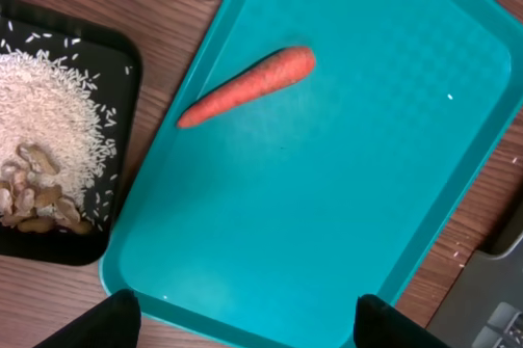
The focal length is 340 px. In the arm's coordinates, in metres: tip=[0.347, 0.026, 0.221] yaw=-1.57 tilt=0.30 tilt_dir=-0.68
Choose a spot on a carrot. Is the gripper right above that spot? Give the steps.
Carrot: at (287, 67)
Going straight down, the gripper lands at: (201, 170)
Gap right in the picture ≈ 0.070 m
Gap up in the picture ≈ 0.089 m
Picture right, in the arm's axes = (cos(yaw), sin(yaw)) = (cos(-1.57), sin(-1.57)) = (0.001, -1.000)
Picture up, in the arm's axes = (-sin(yaw), cos(yaw)) = (1.000, 0.001)
Move = gap right * picture right + gap up * picture up = 0.070 * (0.001, -1.000) + 0.089 * (1.000, 0.001) = (0.089, -0.070) m
Target = tip + move = (0.347, 0.026) + (0.089, -0.070) = (0.436, -0.044) m
Length of the move = sqrt(0.089^2 + (-0.070)^2) = 0.113 m
Lined up (within 0.02 m)? 0.113 >= 0.02, so no
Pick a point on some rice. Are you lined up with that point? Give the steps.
Rice: at (37, 98)
Going straight down, the gripper lands at: (201, 170)
Gap right in the picture ≈ -0.128 m
Gap up in the picture ≈ 0.062 m
Picture right, in the arm's axes = (cos(yaw), sin(yaw)) = (cos(-1.57), sin(-1.57)) = (0.001, -1.000)
Picture up, in the arm's axes = (-sin(yaw), cos(yaw)) = (1.000, 0.001)
Move = gap right * picture right + gap up * picture up = -0.128 * (0.001, -1.000) + 0.062 * (1.000, 0.001) = (0.062, 0.128) m
Target = tip + move = (0.347, 0.026) + (0.062, 0.128) = (0.409, 0.154) m
Length of the move = sqrt(0.062^2 + 0.128^2) = 0.142 m
Lined up (within 0.02 m)? 0.142 >= 0.02, so no
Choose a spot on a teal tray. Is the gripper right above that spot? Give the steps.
Teal tray: at (294, 197)
Going straight down, the gripper lands at: (201, 170)
Gap right in the picture ≈ 0.091 m
Gap up in the picture ≈ -0.030 m
Picture right, in the arm's axes = (cos(yaw), sin(yaw)) = (cos(-1.57), sin(-1.57)) = (0.001, -1.000)
Picture up, in the arm's axes = (-sin(yaw), cos(yaw)) = (1.000, 0.001)
Move = gap right * picture right + gap up * picture up = 0.091 * (0.001, -1.000) + (-0.030) * (1.000, 0.001) = (-0.030, -0.091) m
Target = tip + move = (0.347, 0.026) + (-0.030, -0.091) = (0.317, -0.065) m
Length of the move = sqrt((-0.030)^2 + (-0.091)^2) = 0.096 m
Lined up (within 0.02 m)? 0.096 >= 0.02, so no
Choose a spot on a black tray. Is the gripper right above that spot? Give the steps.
Black tray: at (107, 51)
Going straight down, the gripper lands at: (201, 170)
Gap right in the picture ≈ -0.073 m
Gap up in the picture ≈ 0.100 m
Picture right, in the arm's axes = (cos(yaw), sin(yaw)) = (cos(-1.57), sin(-1.57)) = (0.001, -1.000)
Picture up, in the arm's axes = (-sin(yaw), cos(yaw)) = (1.000, 0.001)
Move = gap right * picture right + gap up * picture up = -0.073 * (0.001, -1.000) + 0.100 * (1.000, 0.001) = (0.100, 0.073) m
Target = tip + move = (0.347, 0.026) + (0.100, 0.073) = (0.447, 0.099) m
Length of the move = sqrt(0.100^2 + 0.073^2) = 0.124 m
Lined up (within 0.02 m)? 0.124 >= 0.02, so no
